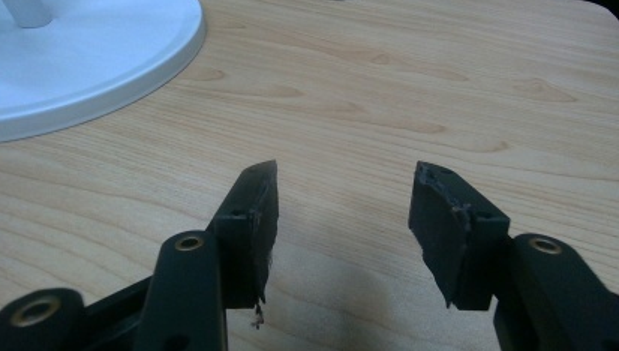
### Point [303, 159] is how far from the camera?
~6.2 in

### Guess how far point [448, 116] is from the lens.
~7.3 in

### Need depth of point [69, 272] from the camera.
~4.6 in

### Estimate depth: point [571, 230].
~5.5 in

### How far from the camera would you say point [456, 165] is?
~6.3 in

